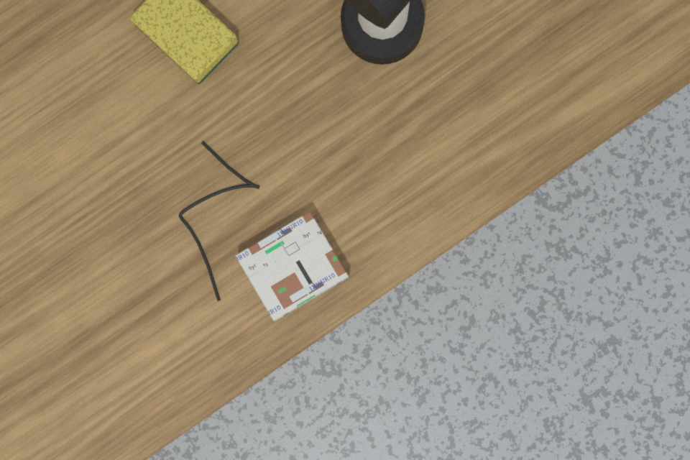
straight-line distance the box located at column 292, row 266 to the sponge located at column 186, row 34: 9.8 inches
range to the box located at column 292, row 266: 39.6 inches
the spot at pixel column 232, row 41 depth (from camera): 40.6 inches
spatial distance the spot at pixel column 133, row 166 to the spot at pixel column 60, row 459: 11.6 inches
measured depth of the spot at pixel column 49, row 194: 41.2 inches
the sponge located at column 186, row 34 depth value: 40.6 inches
